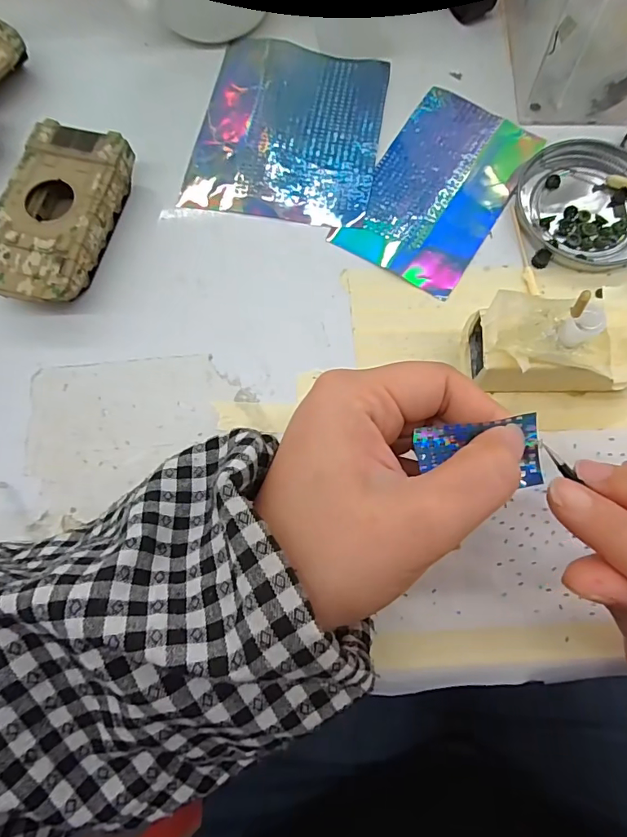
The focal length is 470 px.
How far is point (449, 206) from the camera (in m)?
0.260
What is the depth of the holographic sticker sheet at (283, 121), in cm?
27.6
